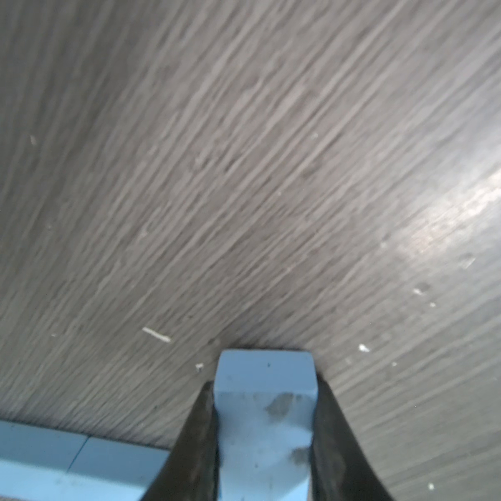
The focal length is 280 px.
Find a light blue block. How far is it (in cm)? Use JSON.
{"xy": [265, 381], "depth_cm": 7.8}
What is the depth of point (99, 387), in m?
0.107
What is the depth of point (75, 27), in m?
0.060
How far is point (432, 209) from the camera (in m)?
0.066
